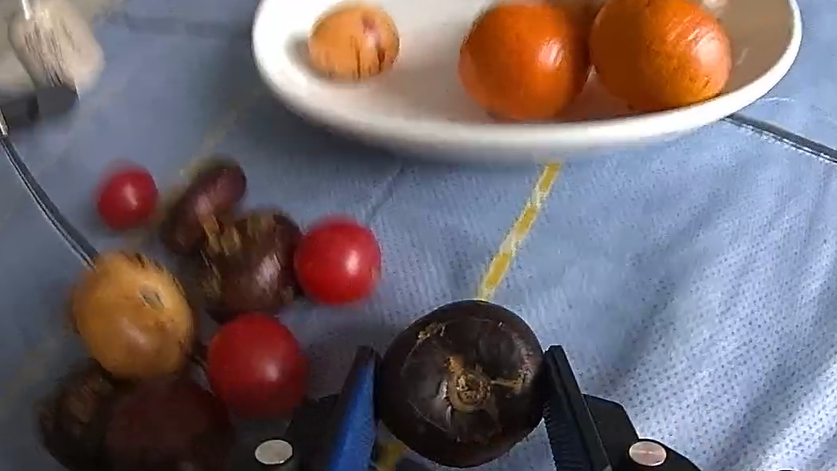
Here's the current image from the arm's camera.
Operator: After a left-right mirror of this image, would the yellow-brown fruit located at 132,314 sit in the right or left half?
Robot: right
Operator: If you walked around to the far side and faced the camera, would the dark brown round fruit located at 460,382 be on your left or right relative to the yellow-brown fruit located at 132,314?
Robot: left
